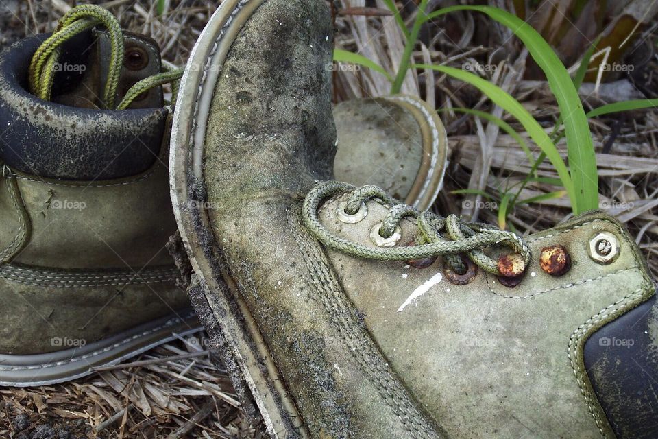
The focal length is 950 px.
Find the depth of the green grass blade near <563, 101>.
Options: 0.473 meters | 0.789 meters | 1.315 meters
0.473 meters
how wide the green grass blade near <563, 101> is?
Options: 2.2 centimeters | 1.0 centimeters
1.0 centimeters
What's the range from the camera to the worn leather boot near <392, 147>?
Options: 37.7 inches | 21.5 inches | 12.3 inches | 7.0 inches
21.5 inches
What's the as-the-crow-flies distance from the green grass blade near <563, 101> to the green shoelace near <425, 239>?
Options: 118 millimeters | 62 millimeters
118 millimeters
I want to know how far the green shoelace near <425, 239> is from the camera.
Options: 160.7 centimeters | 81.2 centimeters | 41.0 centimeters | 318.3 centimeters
41.0 centimeters
